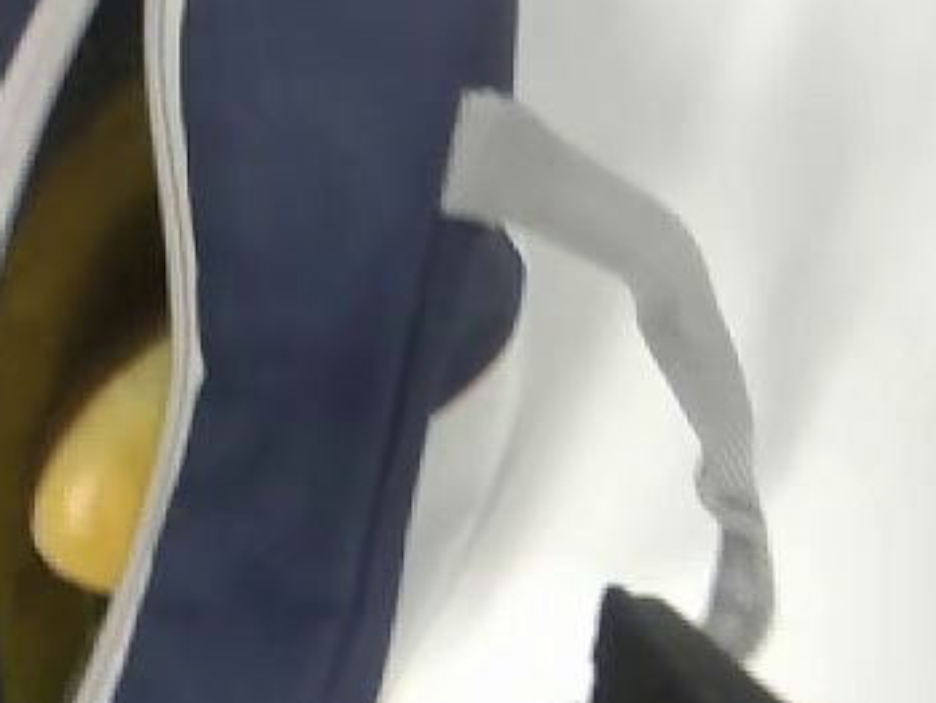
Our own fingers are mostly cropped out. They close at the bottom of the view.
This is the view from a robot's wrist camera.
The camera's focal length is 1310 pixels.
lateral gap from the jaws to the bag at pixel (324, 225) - right 0.7 centimeters
